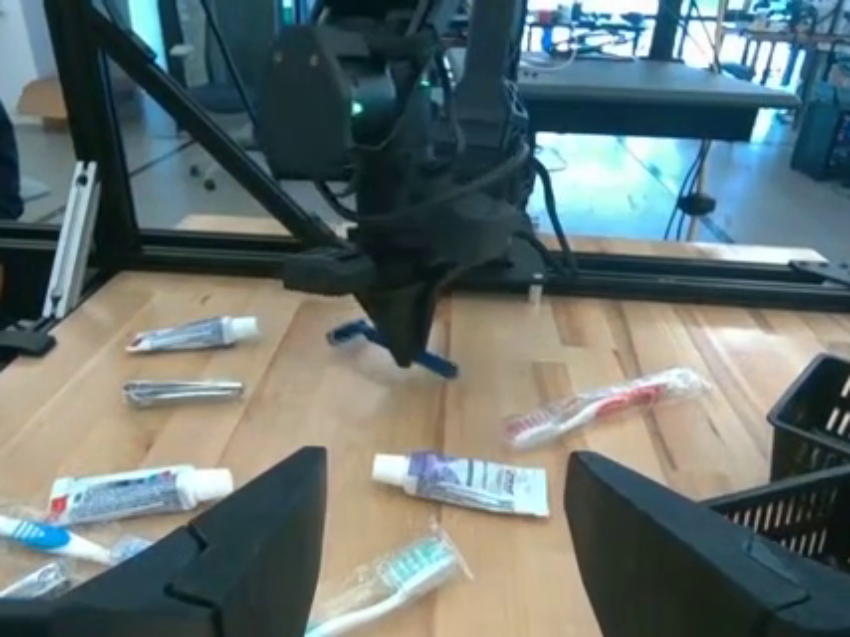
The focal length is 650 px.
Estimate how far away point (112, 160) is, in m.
0.594
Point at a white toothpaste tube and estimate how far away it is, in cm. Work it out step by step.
Position in the image: (150, 490)
Edge pixels: (51, 503), (230, 482)
Apparent size = √((230 - 51)² + (503 - 482)²) = 180 px
Physical size ≈ 10.0 cm
Distance = focal length · physical size / apparent size = 650 · 10.0 / 180 = 36.1 cm
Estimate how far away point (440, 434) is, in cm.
42.8
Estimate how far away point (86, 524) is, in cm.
34.7
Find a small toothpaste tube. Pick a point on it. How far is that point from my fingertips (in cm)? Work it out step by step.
Where the fingertips would meet: at (461, 472), depth ≈ 10.9 cm
Small toothpaste tube: at (219, 331), depth ≈ 51.9 cm
Forward = object depth - fingertip depth = 51.9 - 10.9 = 41.0 cm
Right of the fingertips ≈ -15.3 cm
Down from the fingertips ≈ -4.3 cm
Total distance = √(forward² + right² + down²) = √(41.0² + (-15.3)² + (-4.3)²) = 44.0 cm
